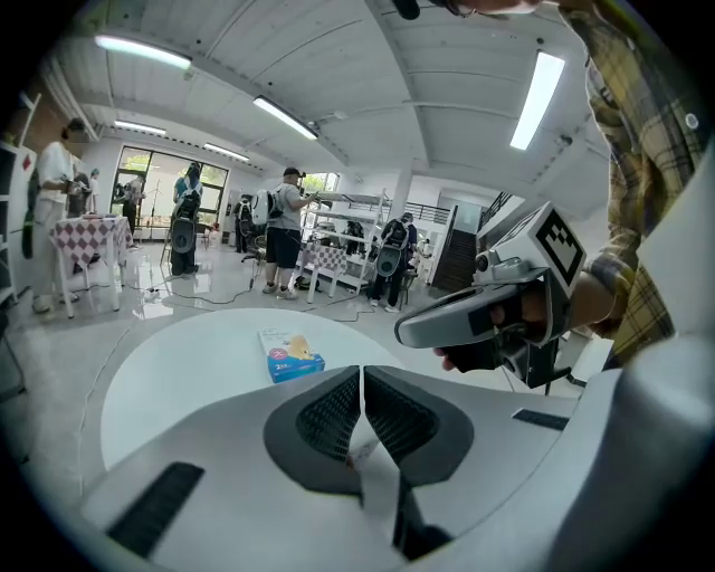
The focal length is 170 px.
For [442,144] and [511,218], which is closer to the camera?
[442,144]

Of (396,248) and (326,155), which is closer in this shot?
(396,248)

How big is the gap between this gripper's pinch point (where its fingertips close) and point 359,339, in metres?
0.311

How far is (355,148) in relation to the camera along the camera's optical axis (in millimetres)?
2913

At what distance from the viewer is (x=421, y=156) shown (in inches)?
99.25

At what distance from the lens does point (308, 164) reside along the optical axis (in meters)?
3.957

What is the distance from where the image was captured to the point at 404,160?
9.292 feet

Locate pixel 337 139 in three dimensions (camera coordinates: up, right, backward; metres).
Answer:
(2.862, -0.402, -2.674)

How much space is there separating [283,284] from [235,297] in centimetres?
60.3

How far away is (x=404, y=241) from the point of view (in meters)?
2.293

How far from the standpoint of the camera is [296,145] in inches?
121.22

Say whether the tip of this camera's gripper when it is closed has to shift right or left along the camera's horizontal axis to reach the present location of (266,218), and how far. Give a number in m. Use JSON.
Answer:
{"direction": "left", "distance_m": 1.049}

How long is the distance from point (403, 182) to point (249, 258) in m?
3.833

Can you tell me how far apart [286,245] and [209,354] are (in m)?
1.885

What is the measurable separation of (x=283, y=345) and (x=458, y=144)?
129.42 inches

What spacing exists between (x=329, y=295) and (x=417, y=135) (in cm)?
275.3

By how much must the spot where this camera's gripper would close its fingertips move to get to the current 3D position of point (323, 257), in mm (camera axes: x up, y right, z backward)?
(409, -453, -1987)

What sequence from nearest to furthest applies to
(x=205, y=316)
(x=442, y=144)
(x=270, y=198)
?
(x=205, y=316)
(x=270, y=198)
(x=442, y=144)

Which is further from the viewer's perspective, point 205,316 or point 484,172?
point 484,172

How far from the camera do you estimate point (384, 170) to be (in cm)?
321.6

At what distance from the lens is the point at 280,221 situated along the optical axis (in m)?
1.811

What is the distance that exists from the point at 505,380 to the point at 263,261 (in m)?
4.521

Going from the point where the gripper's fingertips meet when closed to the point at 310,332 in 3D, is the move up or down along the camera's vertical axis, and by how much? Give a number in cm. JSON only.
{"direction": "down", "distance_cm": 5.9}

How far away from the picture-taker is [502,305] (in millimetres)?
109

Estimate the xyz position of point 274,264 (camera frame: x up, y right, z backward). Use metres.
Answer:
(0.275, -1.083, -2.032)

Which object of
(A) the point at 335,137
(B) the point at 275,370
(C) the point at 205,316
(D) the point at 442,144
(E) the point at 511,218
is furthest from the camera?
(E) the point at 511,218

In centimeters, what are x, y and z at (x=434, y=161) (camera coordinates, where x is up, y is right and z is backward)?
(237.9, 144.2, -264.7)
